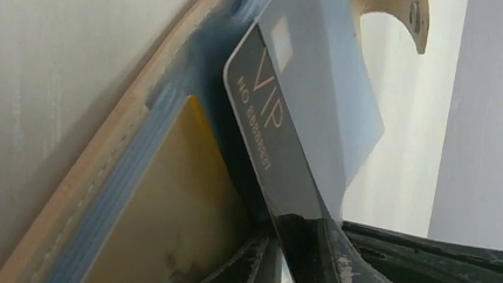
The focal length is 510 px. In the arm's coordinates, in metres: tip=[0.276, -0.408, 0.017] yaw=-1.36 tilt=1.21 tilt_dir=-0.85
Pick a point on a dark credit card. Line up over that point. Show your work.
Dark credit card: pixel (296, 206)
Spot straight below the gripper: (296, 227)
Offset right in the image ≈ -0.003 m
Offset up in the image ≈ 0.009 m
Image right, in the arm's axes = (cos(yaw), sin(yaw)) = (cos(-1.36), sin(-1.36)) = (0.209, -0.978)
Image up, in the arm's axes = (-sin(yaw), cos(yaw)) = (0.978, 0.209)
Move = offset right × image right + offset up × image up = -0.003 × (0.209, -0.978) + 0.009 × (0.978, 0.209) = (0.008, 0.005) m
New position = tip + move = (0.276, -0.408) + (0.008, 0.005) = (0.284, -0.403) m
Length of the move = √(0.008² + 0.005²) = 0.009 m
Lined up before the move (within 0.02 m)? 0.009 < 0.02, so yes
